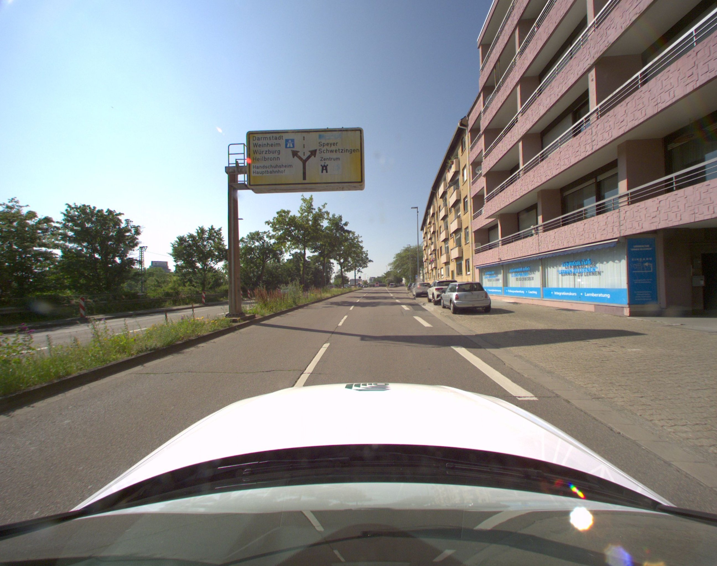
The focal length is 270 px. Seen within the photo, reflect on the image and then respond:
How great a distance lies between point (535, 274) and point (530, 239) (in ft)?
6.03

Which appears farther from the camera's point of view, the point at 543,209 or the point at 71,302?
the point at 71,302

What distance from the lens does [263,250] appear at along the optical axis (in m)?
40.2

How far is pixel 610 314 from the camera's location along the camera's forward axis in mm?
9142

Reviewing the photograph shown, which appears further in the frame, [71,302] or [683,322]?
[71,302]

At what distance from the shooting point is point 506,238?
679 inches

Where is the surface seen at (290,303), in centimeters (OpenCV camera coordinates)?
(-436, 131, 1597)

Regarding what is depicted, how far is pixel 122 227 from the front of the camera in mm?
23457

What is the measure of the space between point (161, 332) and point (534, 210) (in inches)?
712

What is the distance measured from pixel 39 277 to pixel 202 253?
12.3 m

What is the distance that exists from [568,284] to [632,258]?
292 cm

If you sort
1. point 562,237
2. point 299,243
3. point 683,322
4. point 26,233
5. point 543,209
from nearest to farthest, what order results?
point 683,322 → point 562,237 → point 543,209 → point 26,233 → point 299,243

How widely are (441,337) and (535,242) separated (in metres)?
9.40

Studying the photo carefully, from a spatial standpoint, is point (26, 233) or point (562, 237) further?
point (26, 233)

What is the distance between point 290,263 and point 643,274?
62108mm

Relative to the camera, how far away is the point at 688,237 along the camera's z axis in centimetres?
861

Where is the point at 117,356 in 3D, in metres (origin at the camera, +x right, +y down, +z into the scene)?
(-4.80, 1.45, 5.23)

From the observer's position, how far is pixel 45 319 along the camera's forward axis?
14.4 m

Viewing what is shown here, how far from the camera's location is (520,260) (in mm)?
14592

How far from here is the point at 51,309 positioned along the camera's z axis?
1506 centimetres

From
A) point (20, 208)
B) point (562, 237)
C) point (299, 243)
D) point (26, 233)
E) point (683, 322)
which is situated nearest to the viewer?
point (683, 322)

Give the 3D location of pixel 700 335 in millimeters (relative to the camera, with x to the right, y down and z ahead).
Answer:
(7319, 1160, 5824)

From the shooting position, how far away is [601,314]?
367 inches
